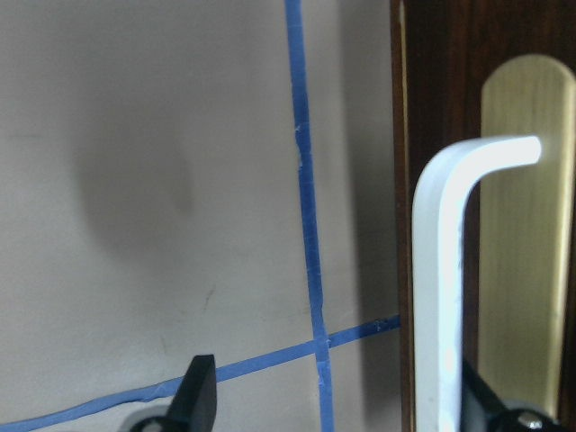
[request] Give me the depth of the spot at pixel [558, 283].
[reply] 13.9 cm.
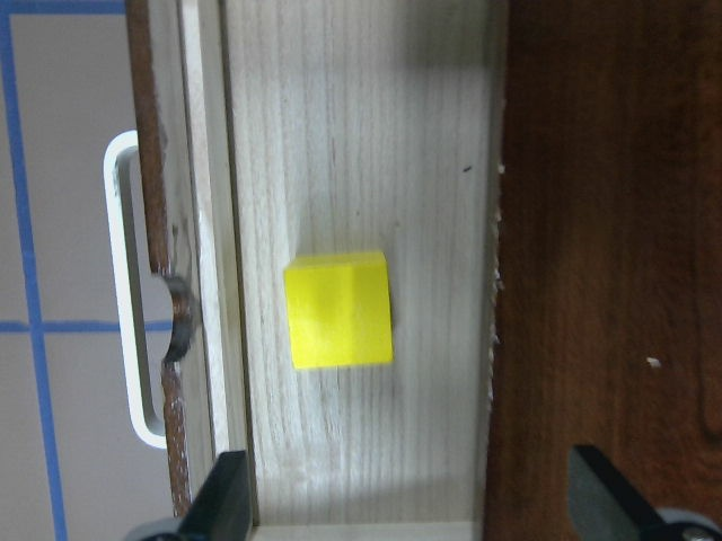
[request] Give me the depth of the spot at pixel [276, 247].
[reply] 29.1 cm.
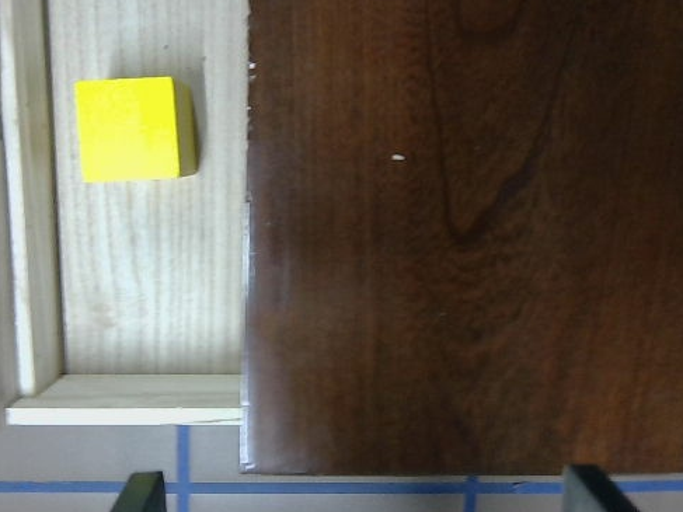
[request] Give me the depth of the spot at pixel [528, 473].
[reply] 32.3 cm.
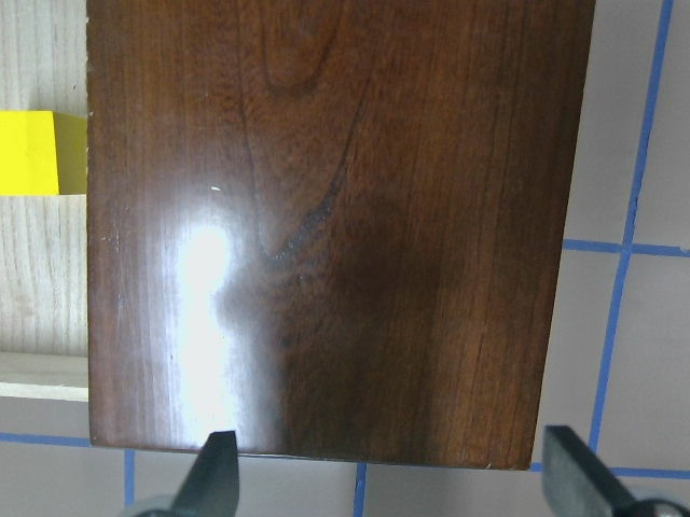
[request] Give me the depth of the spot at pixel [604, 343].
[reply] 51.0 cm.
